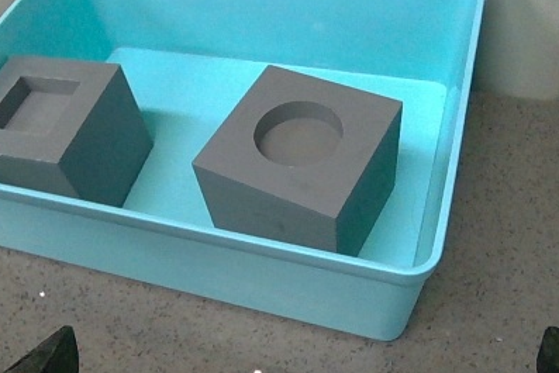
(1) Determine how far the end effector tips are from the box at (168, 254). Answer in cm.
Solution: around 22 cm
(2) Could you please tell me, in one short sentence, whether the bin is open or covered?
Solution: The bin is open at the top, with no cover on it.
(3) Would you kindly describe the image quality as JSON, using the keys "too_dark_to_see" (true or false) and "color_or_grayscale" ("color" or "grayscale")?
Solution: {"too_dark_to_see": false, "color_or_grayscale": "color"}
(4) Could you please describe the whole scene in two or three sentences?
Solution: A light blue plastic bin sits on a speckled grayish-brown surface and holds two gray blocks. The block on the left has a square recess in its top, while the other has a round one. Dark tips, probably belonging to the gripper, show at the lower left and lower right edges of the photo.
